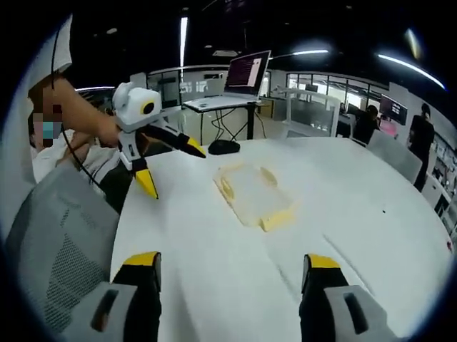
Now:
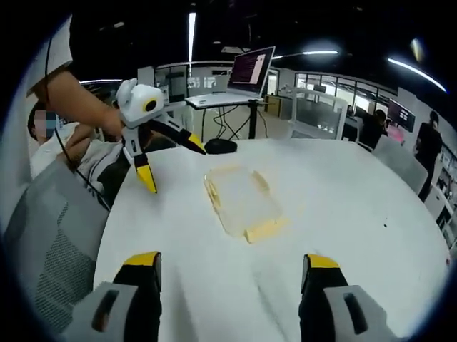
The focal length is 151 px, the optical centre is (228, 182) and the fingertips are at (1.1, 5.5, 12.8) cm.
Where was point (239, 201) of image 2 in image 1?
[250, 195]
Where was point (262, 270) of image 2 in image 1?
[279, 256]
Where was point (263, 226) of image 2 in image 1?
[275, 216]
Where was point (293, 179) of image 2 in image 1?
[297, 174]
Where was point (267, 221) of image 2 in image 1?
[278, 211]
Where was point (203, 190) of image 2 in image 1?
[214, 187]
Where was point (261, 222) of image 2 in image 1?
[273, 212]
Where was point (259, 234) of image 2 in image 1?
[273, 223]
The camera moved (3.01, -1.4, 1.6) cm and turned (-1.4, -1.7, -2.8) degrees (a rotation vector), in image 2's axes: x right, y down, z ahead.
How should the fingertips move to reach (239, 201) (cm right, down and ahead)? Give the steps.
Match in image 1: (250, 195)
Lens distortion: small
Without the rotation = (250, 195) rotated by (1.4, 1.7, 2.8) degrees = (254, 193)
Disparity in x = 254 - 239 = 15 px
Pixels from centre = 254 - 228 = 26 px
Depth = (focal length × move right - pixels from centre × move ahead) / disparity = (151 × 3.01 - 26 × 1.6) / 15 = (454.51 - 41.6) / 15 = 412.91 / 15 = 27.5 cm
Right of the camera = (x - centre x) × depth / focal length = (239 - 228) × 27.5 / 151 = 2.0 cm
Down from the camera = (y - centre y) × depth / focal length = (201 - 182) × 27.5 / 151 = 3.5 cm
Offset = (right, down, depth) - fingertips = (2.0, 3.5, 27.5) - (1.1, 5.5, 12.8) = (0.9, -2.0, 14.7) cm
Would the fingertips close on that exact spot? no
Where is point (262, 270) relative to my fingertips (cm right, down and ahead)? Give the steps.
Match in image 1: (279, 256)
Lens distortion: too large to triangulate
Depth ≈ 17.3 cm
Right of the camera ≈ 4.5 cm
Down from the camera ≈ 11.8 cm
Offset = (right, down, depth) - fingertips = (4.5, 11.8, 17.3) - (1.1, 5.5, 12.8) = (3.4, 6.3, 4.5) cm
Would the fingertips close on that exact spot? no
